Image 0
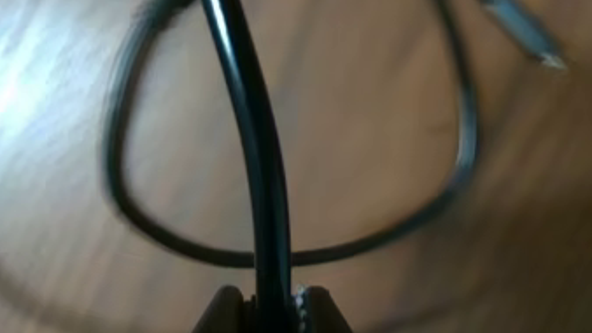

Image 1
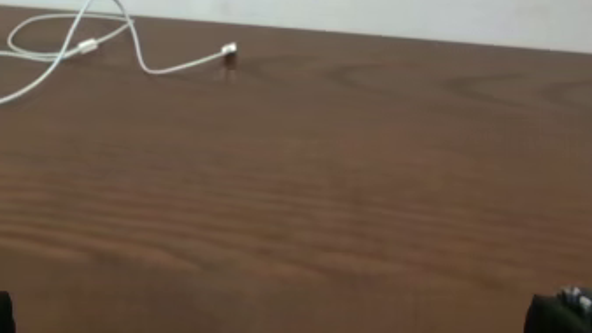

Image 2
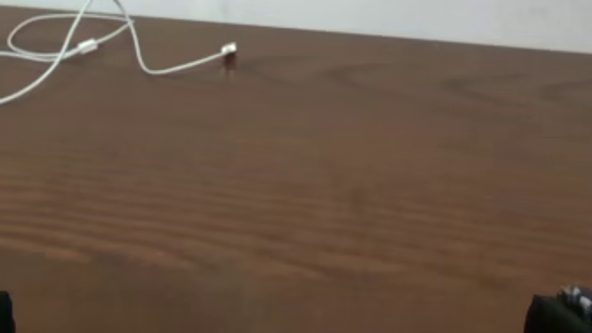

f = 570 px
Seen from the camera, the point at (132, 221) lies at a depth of 347 mm.
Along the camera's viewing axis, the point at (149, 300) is 302 mm out.
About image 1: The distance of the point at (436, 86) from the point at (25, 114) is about 354 mm.
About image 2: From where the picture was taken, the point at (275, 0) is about 583 mm away.
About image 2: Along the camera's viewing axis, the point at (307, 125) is 453 mm out.
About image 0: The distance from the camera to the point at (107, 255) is 180 mm.
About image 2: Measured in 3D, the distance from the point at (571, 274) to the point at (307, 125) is 210 mm.
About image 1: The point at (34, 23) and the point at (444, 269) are 458 mm apart.
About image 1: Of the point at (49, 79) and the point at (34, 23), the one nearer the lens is the point at (49, 79).
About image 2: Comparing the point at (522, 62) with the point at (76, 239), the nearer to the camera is the point at (76, 239).
